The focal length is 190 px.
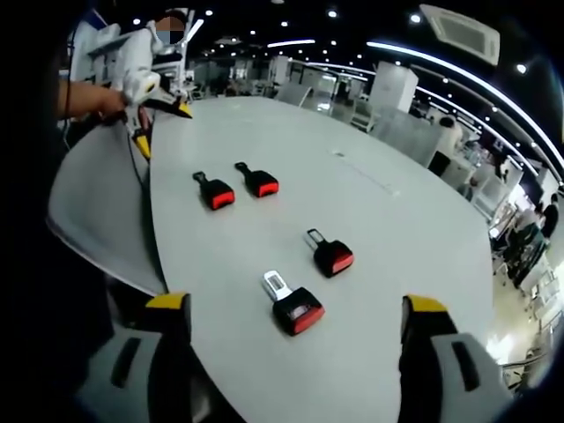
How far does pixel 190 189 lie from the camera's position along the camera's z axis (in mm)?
360

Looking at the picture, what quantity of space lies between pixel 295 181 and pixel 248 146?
0.237 m

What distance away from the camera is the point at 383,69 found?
11.420ft

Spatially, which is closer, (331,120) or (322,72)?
(331,120)

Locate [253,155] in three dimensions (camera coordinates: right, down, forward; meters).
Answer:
(-0.103, -0.174, 0.519)

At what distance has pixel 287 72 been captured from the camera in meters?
4.729

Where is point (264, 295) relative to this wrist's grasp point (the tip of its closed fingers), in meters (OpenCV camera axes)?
(-0.034, 0.042, 0.097)

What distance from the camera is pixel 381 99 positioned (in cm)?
390.5

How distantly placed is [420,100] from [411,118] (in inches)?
219.68

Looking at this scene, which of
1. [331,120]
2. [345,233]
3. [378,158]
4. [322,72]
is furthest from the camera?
[322,72]

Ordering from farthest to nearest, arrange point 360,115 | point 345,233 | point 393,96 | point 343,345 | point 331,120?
point 393,96, point 360,115, point 331,120, point 345,233, point 343,345

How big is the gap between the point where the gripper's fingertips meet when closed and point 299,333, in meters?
0.099

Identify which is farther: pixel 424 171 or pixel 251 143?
pixel 424 171

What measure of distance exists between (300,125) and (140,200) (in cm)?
80.7

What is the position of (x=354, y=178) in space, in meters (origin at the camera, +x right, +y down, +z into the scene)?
(0.193, -0.107, 0.513)

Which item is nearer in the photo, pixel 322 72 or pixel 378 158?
pixel 378 158

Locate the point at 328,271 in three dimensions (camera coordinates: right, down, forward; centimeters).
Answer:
(5.7, 8.1, 25.3)

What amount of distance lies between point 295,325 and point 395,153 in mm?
994

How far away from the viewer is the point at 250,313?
20.2 cm

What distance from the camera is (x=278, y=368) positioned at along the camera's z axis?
154 mm

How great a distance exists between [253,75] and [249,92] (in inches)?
29.47

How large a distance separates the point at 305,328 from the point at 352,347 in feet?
0.228

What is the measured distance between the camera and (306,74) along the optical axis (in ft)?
15.374

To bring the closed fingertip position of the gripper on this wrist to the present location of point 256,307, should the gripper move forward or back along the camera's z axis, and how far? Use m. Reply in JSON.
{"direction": "forward", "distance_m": 0.083}

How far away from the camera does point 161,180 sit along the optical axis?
36.9cm

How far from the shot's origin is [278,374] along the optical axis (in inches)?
5.83

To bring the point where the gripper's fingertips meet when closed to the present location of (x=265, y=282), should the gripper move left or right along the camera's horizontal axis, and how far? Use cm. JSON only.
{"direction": "left", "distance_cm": 3.5}
